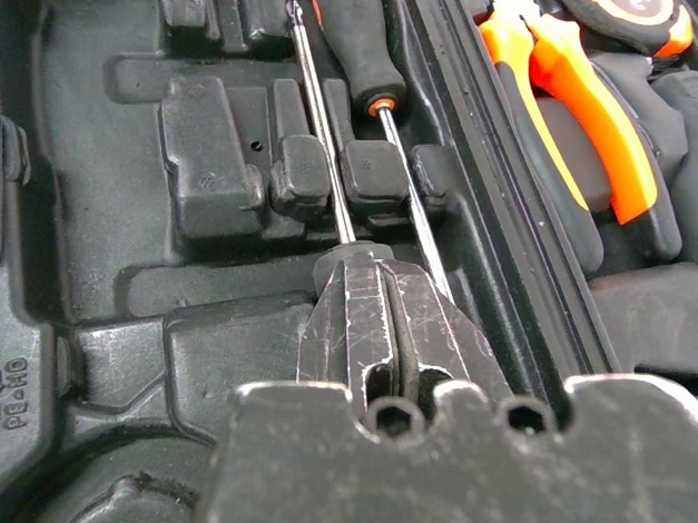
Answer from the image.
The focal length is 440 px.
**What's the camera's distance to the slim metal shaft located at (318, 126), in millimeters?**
The slim metal shaft located at (318, 126) sits about 137 millimeters away.

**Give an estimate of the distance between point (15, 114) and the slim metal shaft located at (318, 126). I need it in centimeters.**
Around 8.4 centimeters.

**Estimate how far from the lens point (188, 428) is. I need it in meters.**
Roughly 0.097 meters.

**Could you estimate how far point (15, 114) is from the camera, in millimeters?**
Its depth is about 117 millimeters.

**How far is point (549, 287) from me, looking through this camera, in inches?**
Looks like 5.0 inches.

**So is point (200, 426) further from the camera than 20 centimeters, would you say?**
no

